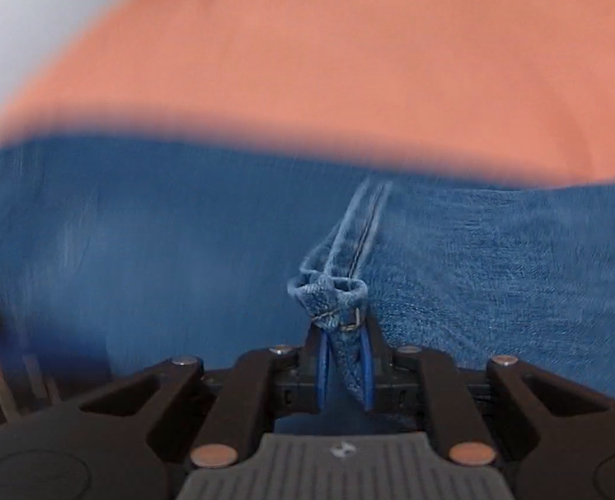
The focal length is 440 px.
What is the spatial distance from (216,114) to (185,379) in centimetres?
36.6

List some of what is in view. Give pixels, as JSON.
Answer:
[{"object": "pants", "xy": [526, 274]}]

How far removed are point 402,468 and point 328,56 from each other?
0.453 metres

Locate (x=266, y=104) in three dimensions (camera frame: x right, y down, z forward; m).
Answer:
(-0.041, -0.138, 0.400)

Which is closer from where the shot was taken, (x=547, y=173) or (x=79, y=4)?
(x=547, y=173)

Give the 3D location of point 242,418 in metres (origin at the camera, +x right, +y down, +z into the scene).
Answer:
(-0.011, 0.028, 0.069)

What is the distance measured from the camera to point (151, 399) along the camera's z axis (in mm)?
73

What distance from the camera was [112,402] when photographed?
0.241ft

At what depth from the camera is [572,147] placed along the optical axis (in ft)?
0.972

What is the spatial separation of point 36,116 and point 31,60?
88.8 cm

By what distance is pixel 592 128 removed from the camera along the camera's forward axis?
11.93 inches

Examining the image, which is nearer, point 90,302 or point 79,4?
point 90,302

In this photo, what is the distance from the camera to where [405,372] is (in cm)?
9.6

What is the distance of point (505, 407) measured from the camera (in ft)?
0.241

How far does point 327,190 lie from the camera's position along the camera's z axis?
0.312 meters

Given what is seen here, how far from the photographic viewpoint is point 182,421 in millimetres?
75

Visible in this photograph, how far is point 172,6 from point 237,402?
0.790 meters

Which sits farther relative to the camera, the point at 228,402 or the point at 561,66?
the point at 561,66
